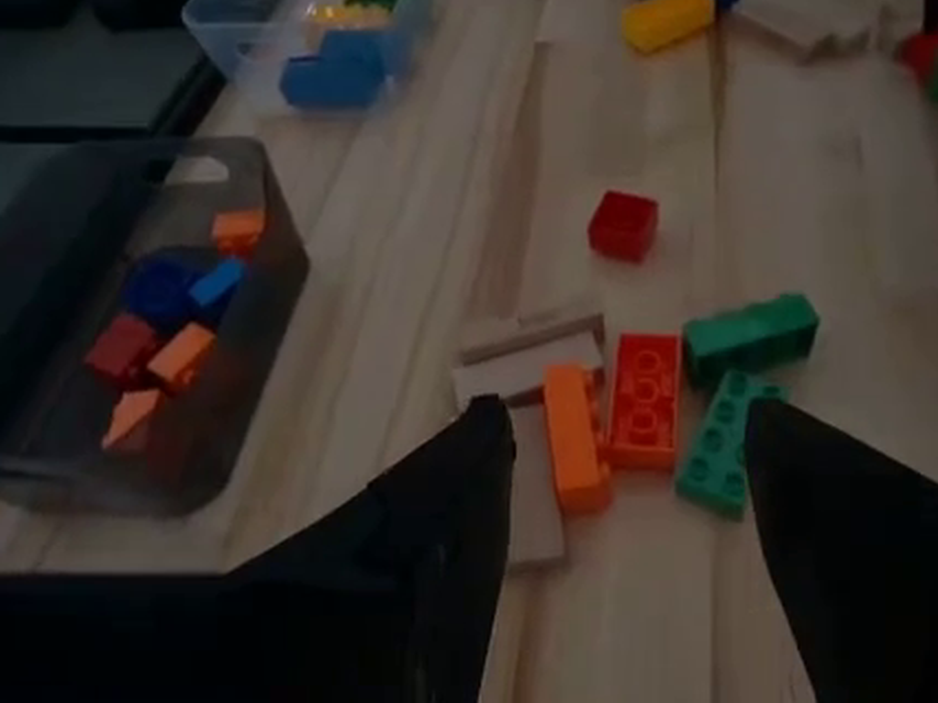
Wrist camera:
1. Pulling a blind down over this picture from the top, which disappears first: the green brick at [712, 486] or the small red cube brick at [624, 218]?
the small red cube brick
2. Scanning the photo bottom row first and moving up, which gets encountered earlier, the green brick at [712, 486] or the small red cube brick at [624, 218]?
the green brick
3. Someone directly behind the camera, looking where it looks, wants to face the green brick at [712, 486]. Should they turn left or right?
right
